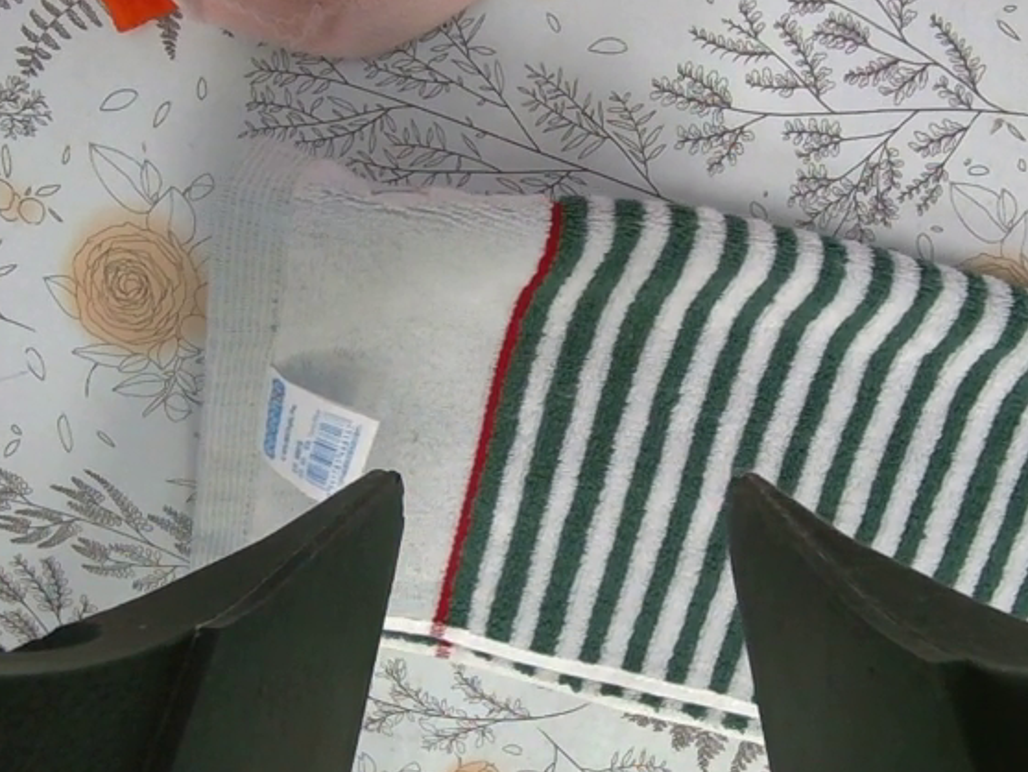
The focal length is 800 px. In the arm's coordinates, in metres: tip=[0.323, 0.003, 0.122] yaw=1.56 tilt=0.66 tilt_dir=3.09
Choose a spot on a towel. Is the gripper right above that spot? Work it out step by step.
Towel: pixel (598, 351)
Spot straight below the gripper: (560, 375)
Gap right in the image ~ 0.013 m
Gap up in the image ~ 0.008 m
Image right, in the arm's axes = (cos(yaw), sin(yaw)) = (cos(1.56), sin(1.56)) = (0.011, 1.000)
Image up, in the arm's axes = (-sin(yaw), cos(yaw)) = (-1.000, 0.011)
Move = gap right * image right + gap up * image up = 0.013 * (0.011, 1.000) + 0.008 * (-1.000, 0.011) = (-0.008, 0.013) m
Goal = tip + move = (0.323, 0.003) + (-0.008, 0.013) = (0.315, 0.016) m
Length of the move = sqrt((-0.008)**2 + 0.013**2) = 0.015 m
Lined up (within 0.02 m)? 0.015 < 0.02, so yes
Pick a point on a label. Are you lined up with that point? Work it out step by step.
Label: pixel (322, 433)
Spot straight below the gripper: (560, 375)
Gap right in the image ~ -0.079 m
Gap up in the image ~ -0.020 m
Image right, in the arm's axes = (cos(yaw), sin(yaw)) = (cos(1.56), sin(1.56)) = (0.011, 1.000)
Image up, in the arm's axes = (-sin(yaw), cos(yaw)) = (-1.000, 0.011)
Move = gap right * image right + gap up * image up = -0.079 * (0.011, 1.000) + (-0.020) * (-1.000, 0.011) = (0.019, -0.079) m
Goal = tip + move = (0.323, 0.003) + (0.019, -0.079) = (0.342, -0.076) m
Length of the move = sqrt(0.019**2 + (-0.079)**2) = 0.081 m
Lined up (within 0.02 m)? 0.081 >= 0.02, so no
